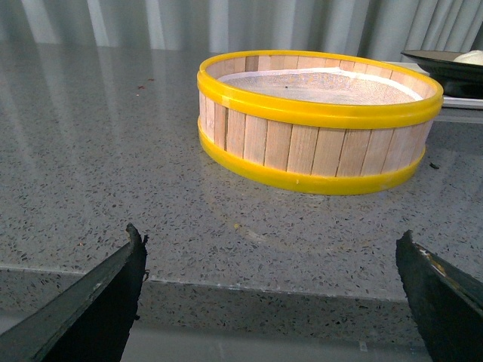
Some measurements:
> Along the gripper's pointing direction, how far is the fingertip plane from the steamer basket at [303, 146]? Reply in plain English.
The along-axis distance from the fingertips to the steamer basket works out to 117 mm.
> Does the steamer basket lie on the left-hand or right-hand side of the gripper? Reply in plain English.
To center on the steamer basket, the arm must translate right.
